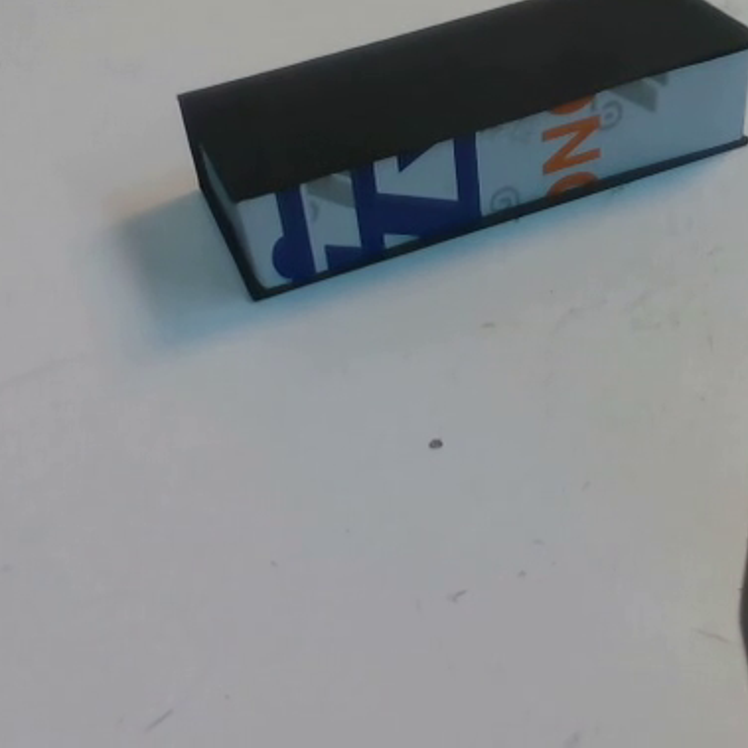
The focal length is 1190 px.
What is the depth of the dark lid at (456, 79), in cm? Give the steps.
Physical size: about 16.3 cm
Endpoints: (204, 149), (714, 9)
Size in pixels = sqrt((714 - 204)^2 + (149 - 9)^2) = 529 px
Distance = focal length * physical size / size in pixels = 1190 * 16.3 / 529 = 36.7 cm
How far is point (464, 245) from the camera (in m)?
0.35
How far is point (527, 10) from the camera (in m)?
0.39
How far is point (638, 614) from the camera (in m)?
0.25
